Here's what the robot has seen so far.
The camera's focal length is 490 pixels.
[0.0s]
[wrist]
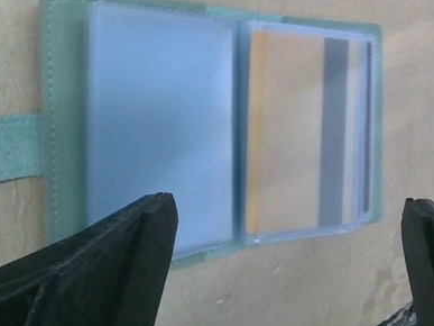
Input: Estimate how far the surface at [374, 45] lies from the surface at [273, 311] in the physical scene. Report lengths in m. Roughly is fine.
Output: A straight line from the surface at [273, 311] to the surface at [374, 45] would be 0.14 m long.
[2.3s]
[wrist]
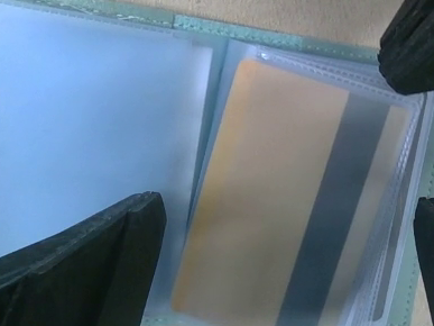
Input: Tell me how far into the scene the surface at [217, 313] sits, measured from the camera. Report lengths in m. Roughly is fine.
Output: Relative to the camera, the surface at [217, 313] sits at a depth of 0.16 m.
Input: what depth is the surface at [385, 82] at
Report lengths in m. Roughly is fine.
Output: From the lens, the surface at [385, 82] is about 0.14 m away.
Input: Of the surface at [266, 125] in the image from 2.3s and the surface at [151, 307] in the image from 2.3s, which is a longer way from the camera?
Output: Between the surface at [266, 125] in the image from 2.3s and the surface at [151, 307] in the image from 2.3s, the object deeper in the scene is the surface at [151, 307] in the image from 2.3s.
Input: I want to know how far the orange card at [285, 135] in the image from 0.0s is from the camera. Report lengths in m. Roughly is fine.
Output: The distance between the lens and the orange card at [285, 135] in the image from 0.0s is 0.21 m.
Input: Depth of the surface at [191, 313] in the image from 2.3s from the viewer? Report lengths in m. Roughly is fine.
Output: Seen from the camera, the surface at [191, 313] in the image from 2.3s lies at a depth of 0.16 m.
